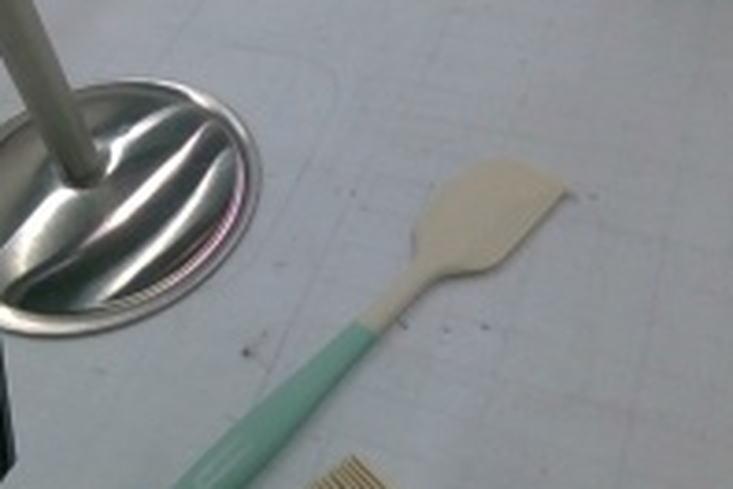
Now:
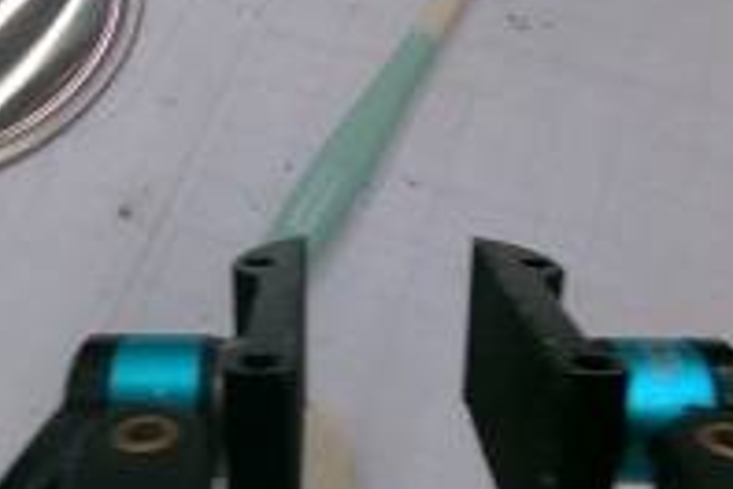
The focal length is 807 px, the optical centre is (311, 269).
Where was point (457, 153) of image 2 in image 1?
[521, 302]
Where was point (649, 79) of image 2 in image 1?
[683, 238]
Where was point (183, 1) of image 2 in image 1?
[291, 184]
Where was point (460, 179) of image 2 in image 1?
[525, 323]
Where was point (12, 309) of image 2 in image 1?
[155, 430]
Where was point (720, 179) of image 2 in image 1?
out of view
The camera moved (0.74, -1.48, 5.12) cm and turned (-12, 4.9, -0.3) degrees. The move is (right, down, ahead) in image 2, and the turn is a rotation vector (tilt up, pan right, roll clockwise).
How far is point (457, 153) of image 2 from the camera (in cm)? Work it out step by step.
Same point in image 1: (521, 302)
Lens distortion: small
With the camera's turn undone = (521, 302) rotated by (12, -4.9, 0.3) degrees = (451, 133)
Parallax in y = 133 - 153 = -20 px
Pixels from centre = 133 - 269 = -136 px
Depth = (focal length · move down - pixels from centre · move ahead) / parallax = (807 · (-1.48) - (-136) · 5.12) / (-20) = (-1194.36 - (-696.32)) / (-20) = -498.04 / (-20) = 24.9 cm
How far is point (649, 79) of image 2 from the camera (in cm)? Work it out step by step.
Same point in image 1: (683, 238)
Lens distortion: small
With the camera's turn undone = (683, 238) rotated by (12, -4.9, 0.3) degrees = (612, 71)
Parallax in x = 612 - 649 = -37 px
Pixels from centre = 612 - 311 = 301 px
Depth = (focal length · move right - pixels from centre · move ahead) / parallax = (807 · 0.74 - 301 · 5.12) / (-37) = (597.18 - 1541.12) / (-37) = -943.94 / (-37) = 25.5 cm
